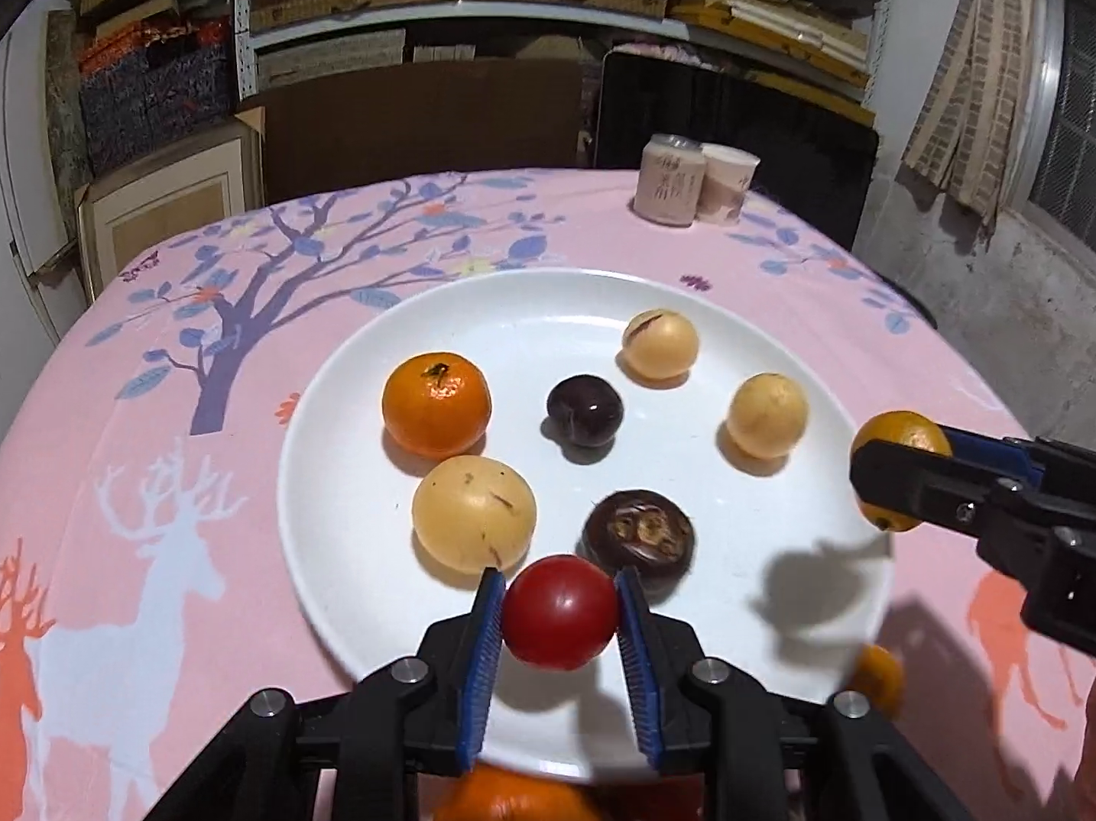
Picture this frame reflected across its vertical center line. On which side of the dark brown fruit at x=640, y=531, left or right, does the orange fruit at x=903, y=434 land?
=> Left.
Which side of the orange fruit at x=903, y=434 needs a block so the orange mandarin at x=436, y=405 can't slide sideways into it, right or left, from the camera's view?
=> Left.
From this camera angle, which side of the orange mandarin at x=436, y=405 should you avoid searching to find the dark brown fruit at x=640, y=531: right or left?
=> Left.
